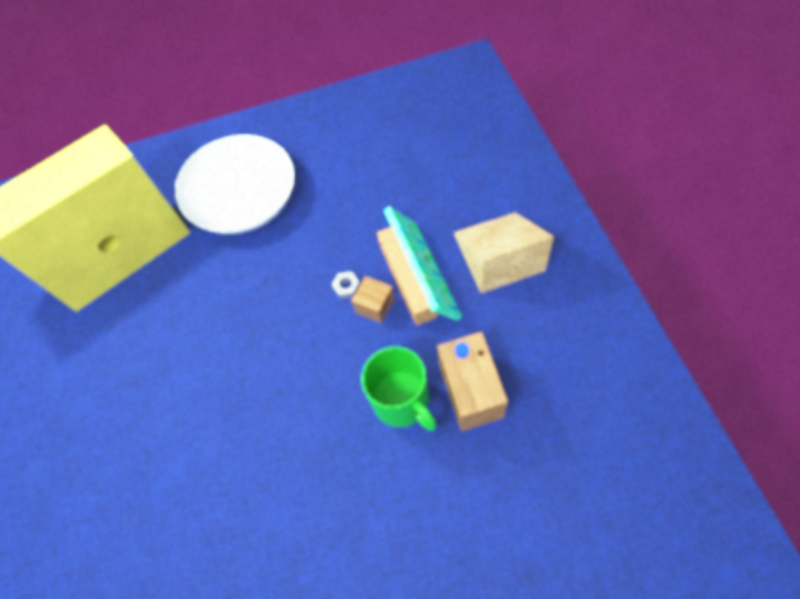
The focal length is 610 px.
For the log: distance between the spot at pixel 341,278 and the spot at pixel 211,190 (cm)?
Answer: 27.4
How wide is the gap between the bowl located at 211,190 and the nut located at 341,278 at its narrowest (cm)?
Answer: 13.4
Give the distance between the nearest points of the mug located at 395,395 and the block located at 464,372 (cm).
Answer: 2.6
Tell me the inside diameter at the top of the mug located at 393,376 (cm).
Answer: 7.2
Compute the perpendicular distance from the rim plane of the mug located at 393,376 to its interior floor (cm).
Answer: 8.8
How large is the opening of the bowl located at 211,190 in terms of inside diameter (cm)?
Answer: 17.1
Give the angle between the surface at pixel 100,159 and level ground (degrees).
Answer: 1
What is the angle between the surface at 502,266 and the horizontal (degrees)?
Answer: 90
